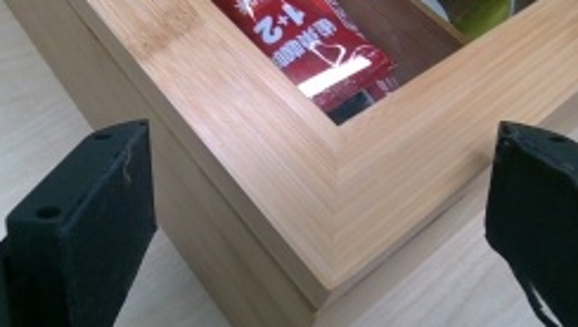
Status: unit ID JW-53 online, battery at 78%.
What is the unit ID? The unit ID is JW-53.
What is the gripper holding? Nothing
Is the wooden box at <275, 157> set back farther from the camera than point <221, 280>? No
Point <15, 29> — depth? I'd say 21.8 cm.
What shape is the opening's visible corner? A right-angled corner
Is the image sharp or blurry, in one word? Blurry
